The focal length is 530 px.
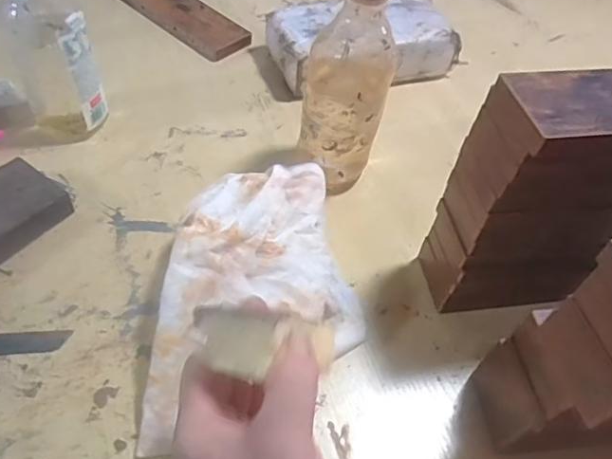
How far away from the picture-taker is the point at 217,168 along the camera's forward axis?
1.740ft

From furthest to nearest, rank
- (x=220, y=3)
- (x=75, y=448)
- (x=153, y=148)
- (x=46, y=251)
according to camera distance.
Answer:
1. (x=220, y=3)
2. (x=153, y=148)
3. (x=46, y=251)
4. (x=75, y=448)

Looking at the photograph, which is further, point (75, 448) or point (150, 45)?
point (150, 45)

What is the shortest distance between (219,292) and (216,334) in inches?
5.67

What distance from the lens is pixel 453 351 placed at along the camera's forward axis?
43.0 centimetres

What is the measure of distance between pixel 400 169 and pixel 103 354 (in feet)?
1.095

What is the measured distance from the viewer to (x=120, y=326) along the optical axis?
16.20 inches

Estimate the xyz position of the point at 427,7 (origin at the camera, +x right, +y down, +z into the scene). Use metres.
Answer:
(0.149, -0.272, 0.650)

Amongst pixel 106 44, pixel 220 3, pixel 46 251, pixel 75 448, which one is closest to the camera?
pixel 75 448

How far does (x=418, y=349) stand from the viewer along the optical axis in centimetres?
42.8

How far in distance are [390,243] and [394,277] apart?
3.9 centimetres

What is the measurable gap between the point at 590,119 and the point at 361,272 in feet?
0.733

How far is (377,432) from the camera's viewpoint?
0.382 meters

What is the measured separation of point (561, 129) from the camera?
298mm

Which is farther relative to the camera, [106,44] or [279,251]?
[106,44]

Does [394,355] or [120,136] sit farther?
[120,136]

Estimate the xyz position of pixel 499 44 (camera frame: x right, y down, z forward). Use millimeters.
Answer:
(261, -250, 716)

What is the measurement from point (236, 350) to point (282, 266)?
16.2 cm

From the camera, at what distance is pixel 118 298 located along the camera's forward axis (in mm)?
426

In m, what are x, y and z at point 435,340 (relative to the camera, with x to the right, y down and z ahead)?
(0.107, 0.091, 0.434)

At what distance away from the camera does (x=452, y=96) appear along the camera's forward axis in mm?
640

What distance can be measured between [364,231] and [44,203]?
0.279 metres

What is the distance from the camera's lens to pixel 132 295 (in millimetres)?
429
